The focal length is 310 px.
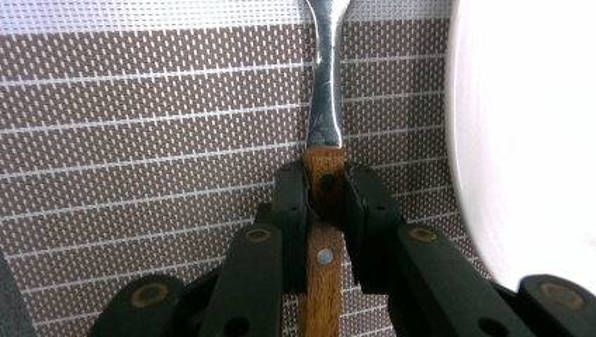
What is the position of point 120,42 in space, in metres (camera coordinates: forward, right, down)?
(0.085, -0.050, -0.035)

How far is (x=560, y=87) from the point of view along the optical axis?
114 millimetres

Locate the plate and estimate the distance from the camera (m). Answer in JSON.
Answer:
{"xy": [534, 141], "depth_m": 0.116}

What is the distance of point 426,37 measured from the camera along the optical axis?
103mm

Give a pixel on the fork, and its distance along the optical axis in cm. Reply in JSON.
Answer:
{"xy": [326, 91], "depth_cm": 8.6}

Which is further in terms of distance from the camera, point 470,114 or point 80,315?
point 80,315

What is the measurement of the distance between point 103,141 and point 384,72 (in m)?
0.092

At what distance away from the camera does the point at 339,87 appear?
0.088m

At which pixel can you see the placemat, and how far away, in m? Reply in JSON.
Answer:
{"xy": [142, 141], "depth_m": 0.093}

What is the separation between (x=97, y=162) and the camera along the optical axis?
0.302 feet

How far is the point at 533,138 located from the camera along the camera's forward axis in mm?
116

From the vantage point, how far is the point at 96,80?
8.6 cm

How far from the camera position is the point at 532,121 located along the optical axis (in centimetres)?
11.4

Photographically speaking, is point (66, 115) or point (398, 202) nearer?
point (66, 115)

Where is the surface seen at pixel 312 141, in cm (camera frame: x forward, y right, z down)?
(8.5, 0.4, -0.7)

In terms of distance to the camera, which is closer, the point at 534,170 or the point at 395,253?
the point at 395,253

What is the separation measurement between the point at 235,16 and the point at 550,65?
0.112 m

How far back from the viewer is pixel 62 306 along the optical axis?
0.102 metres

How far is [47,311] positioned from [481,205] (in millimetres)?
141

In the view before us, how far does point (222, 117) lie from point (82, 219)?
2.16 inches
